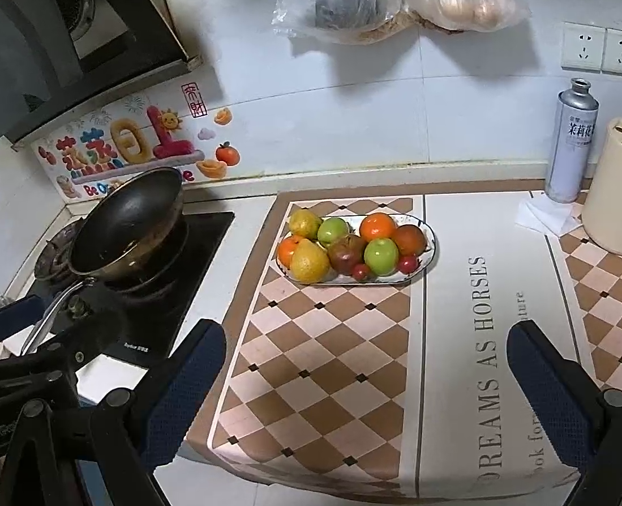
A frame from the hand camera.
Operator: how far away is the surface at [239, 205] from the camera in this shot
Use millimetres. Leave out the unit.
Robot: 817
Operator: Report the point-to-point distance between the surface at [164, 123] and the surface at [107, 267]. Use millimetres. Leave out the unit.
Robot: 378
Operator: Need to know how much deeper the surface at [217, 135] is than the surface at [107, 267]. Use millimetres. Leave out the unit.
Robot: 195
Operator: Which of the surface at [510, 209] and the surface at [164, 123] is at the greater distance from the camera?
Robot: surface at [164, 123]
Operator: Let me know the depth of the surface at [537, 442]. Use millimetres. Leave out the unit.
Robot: 315
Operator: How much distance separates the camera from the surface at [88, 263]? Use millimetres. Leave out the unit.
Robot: 649
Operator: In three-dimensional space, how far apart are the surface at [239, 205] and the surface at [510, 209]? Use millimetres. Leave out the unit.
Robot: 596
